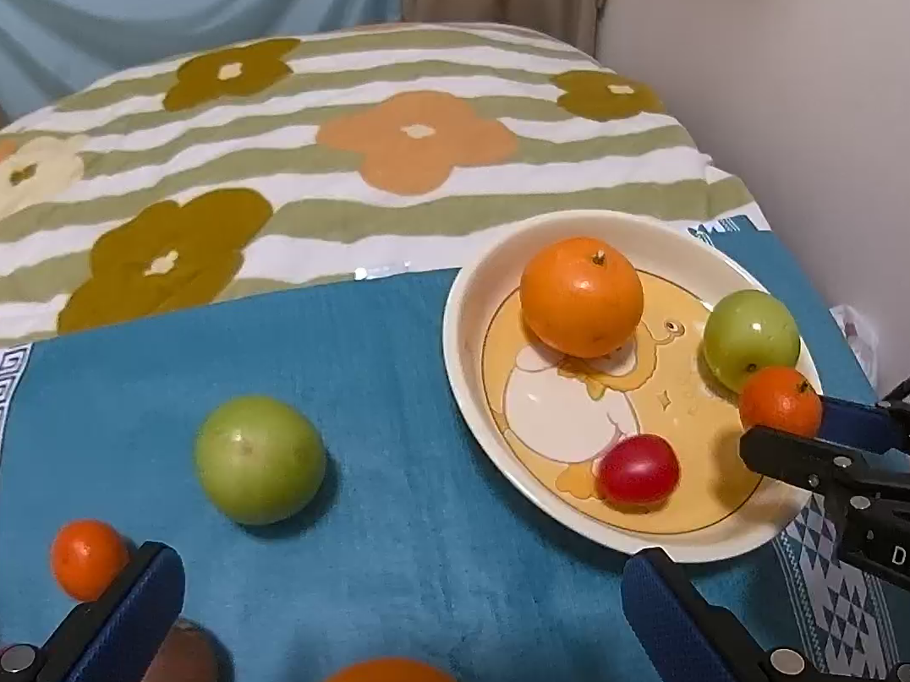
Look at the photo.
<question>Width across the apple at x=260, y=460, please. Report lengths in centimeters.</question>
<answer>5.1</answer>
